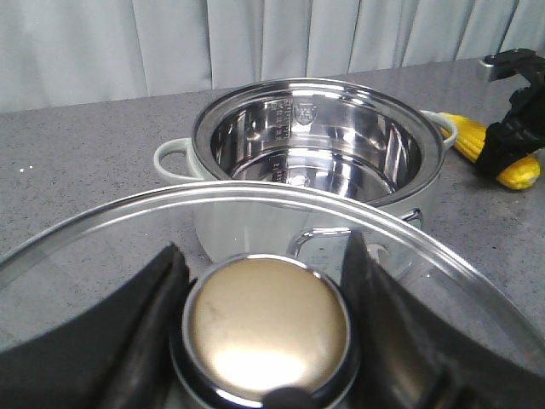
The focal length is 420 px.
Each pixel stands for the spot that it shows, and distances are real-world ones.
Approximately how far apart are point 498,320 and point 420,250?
37 millimetres

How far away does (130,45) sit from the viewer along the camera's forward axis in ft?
2.227

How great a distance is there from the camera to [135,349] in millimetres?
79

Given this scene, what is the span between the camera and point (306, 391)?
0.082m

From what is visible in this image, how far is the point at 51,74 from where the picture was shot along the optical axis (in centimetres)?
67.2

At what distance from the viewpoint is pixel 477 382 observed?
64mm

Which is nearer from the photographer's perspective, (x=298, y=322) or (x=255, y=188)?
(x=298, y=322)

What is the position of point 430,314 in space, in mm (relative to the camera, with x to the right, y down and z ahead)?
(31, 26, 84)

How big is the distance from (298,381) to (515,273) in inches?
17.20

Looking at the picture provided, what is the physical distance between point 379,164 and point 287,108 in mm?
124

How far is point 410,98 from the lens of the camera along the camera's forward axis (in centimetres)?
76.7

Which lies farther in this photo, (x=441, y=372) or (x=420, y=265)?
(x=420, y=265)

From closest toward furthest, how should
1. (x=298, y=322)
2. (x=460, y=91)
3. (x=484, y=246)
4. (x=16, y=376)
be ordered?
(x=16, y=376)
(x=298, y=322)
(x=484, y=246)
(x=460, y=91)

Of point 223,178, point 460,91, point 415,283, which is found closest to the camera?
point 415,283

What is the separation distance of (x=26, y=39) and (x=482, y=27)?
86.6cm

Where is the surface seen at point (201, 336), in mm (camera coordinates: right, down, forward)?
(-15, 32, 90)

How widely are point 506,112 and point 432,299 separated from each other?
68.7 centimetres

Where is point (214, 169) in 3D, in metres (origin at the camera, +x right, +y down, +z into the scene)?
(-0.049, -0.013, 0.343)

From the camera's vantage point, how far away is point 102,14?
0.638 metres

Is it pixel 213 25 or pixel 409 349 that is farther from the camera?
pixel 213 25

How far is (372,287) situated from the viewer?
0.323ft

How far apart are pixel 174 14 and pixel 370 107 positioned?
0.384 m

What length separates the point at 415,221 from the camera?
1.112 feet
